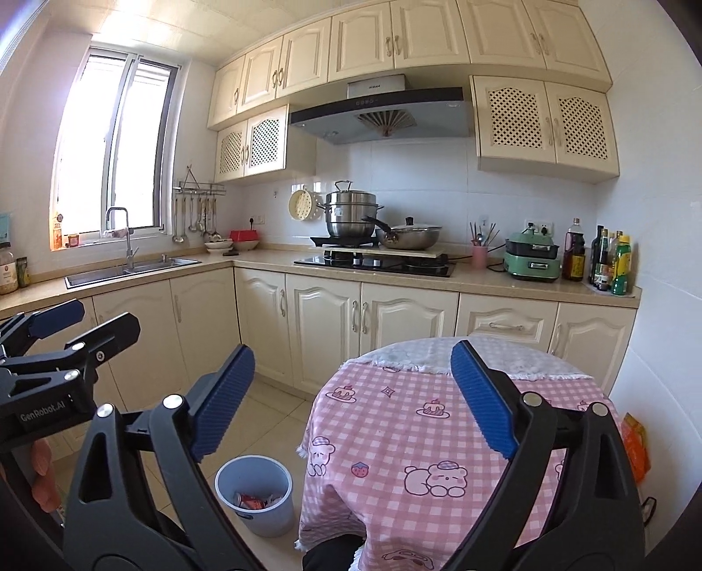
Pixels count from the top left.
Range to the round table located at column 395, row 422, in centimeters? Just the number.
36.8
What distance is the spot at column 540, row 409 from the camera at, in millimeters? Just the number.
65
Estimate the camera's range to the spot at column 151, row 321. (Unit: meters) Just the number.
1.011
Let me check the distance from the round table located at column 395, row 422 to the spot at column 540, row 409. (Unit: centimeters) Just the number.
35.7
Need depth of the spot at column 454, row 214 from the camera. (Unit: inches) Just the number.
57.1
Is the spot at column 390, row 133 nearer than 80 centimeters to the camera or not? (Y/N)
N
